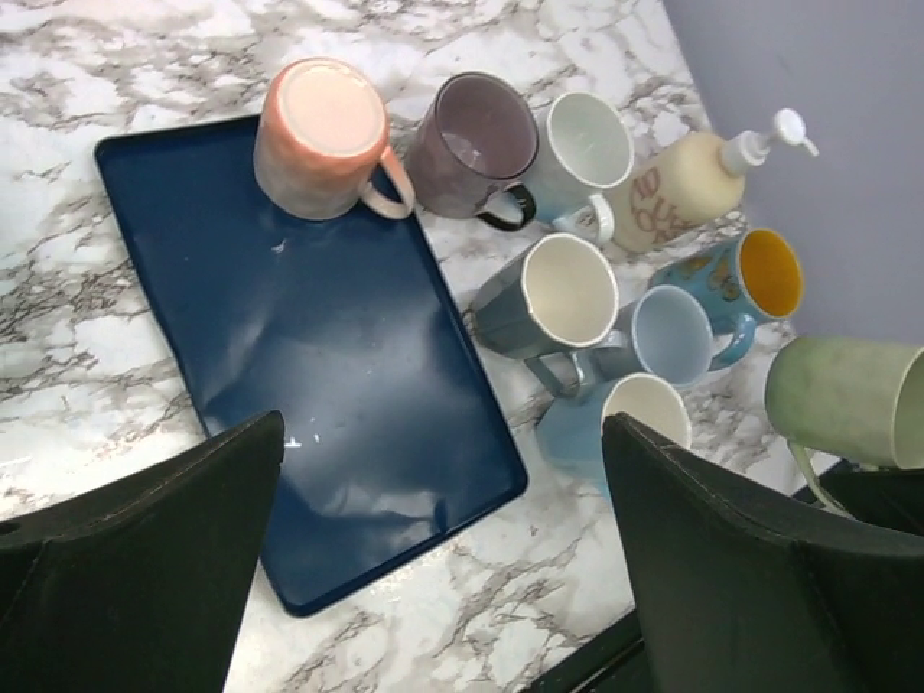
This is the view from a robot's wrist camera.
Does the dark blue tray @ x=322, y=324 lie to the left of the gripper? yes
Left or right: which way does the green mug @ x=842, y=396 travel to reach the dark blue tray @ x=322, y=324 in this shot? left
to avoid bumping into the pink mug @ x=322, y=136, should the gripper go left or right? right
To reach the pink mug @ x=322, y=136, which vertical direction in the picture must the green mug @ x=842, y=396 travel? up
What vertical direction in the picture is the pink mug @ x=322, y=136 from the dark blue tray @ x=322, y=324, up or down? up
